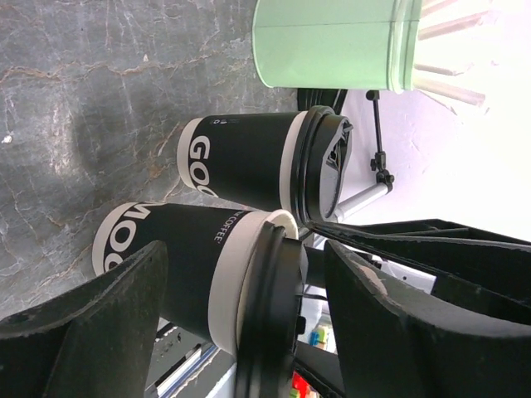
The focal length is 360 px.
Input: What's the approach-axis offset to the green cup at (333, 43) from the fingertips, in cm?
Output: 24.4 centimetres or so.
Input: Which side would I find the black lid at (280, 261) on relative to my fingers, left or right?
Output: Right, that's it.
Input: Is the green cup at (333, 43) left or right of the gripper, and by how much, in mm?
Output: Should be 84 millimetres right.
